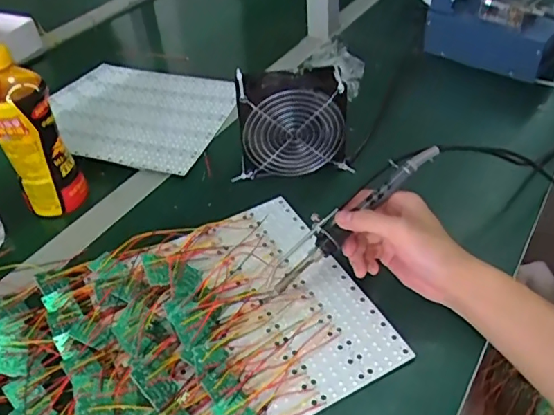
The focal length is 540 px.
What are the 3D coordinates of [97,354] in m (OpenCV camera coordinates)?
(-0.153, 0.126, 0.460)

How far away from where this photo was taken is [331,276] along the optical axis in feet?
1.728

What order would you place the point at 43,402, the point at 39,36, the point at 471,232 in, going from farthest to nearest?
the point at 39,36 > the point at 471,232 > the point at 43,402

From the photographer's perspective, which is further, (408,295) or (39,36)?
(39,36)

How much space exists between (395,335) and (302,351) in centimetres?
8.3

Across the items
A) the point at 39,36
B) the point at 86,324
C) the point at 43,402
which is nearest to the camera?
the point at 43,402

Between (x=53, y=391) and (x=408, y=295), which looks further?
(x=408, y=295)

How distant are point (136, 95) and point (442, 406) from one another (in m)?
0.609

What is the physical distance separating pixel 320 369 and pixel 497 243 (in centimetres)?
32.6

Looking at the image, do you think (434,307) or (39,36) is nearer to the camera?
(434,307)

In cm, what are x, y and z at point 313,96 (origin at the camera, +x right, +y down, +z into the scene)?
(3.9, -12.0, 58.1)

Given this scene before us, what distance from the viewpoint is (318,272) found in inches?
20.89

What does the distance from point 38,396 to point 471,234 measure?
494 mm

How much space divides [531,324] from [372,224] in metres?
0.150

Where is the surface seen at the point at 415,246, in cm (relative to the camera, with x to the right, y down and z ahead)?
(12.0, 3.4, 46.6)

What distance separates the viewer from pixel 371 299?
0.500 meters

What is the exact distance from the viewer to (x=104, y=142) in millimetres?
708

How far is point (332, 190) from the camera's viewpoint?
2.055 ft

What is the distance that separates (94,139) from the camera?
71.3cm

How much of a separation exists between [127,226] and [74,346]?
16.7cm

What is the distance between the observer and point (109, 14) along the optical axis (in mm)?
1069

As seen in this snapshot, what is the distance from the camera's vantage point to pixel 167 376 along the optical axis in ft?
1.412

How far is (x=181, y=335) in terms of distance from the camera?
1.492 feet
